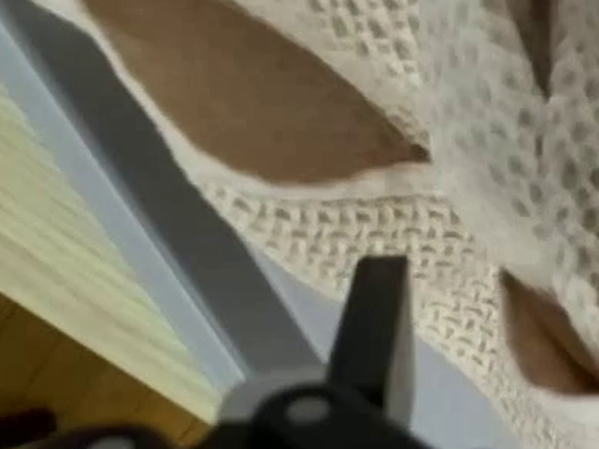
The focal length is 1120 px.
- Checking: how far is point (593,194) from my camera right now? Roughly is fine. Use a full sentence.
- The distance from the camera to point (593,194) is 17 centimeters.
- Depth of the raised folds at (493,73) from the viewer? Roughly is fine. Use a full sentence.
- The raised folds at (493,73) appears at a camera distance of 17 centimeters.
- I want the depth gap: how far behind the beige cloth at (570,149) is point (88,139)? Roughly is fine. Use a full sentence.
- Taking the beige cloth at (570,149) as the reference, point (88,139) is farther away by 10 centimeters.
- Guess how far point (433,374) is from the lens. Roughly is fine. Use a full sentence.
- In this image, the depth of point (433,374) is roughly 28 centimeters.
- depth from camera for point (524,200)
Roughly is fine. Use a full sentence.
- Relative to the camera, point (524,200) sits at a depth of 18 centimeters.
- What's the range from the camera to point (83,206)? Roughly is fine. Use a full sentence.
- Seen from the camera, point (83,206) lies at a depth of 29 centimeters.
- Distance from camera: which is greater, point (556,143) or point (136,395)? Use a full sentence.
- Looking at point (556,143) and point (136,395), the one further back is point (136,395).
